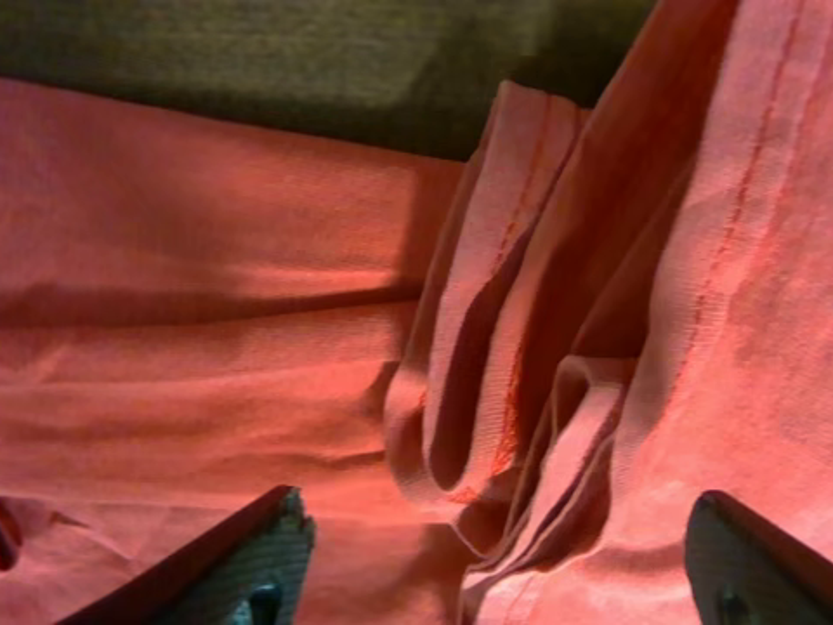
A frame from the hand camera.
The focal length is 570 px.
### Check the distance from my fingertips to the lettered red cloth at (276, 275).
(A) 63 millimeters
(B) 132 millimeters
A

